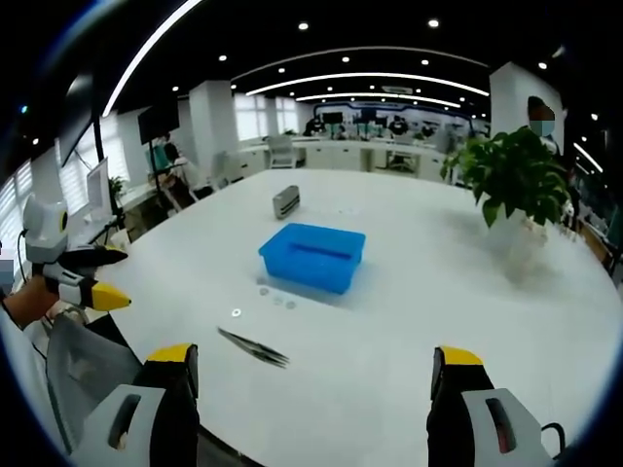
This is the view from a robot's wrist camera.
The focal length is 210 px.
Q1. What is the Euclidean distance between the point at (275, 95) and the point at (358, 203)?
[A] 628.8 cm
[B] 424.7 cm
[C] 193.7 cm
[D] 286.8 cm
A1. A

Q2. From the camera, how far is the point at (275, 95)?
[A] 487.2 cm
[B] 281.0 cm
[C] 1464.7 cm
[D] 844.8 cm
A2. A

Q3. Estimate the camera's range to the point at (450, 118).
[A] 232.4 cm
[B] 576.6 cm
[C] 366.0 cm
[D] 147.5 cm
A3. C

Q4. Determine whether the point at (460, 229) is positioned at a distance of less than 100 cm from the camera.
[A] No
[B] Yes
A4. B

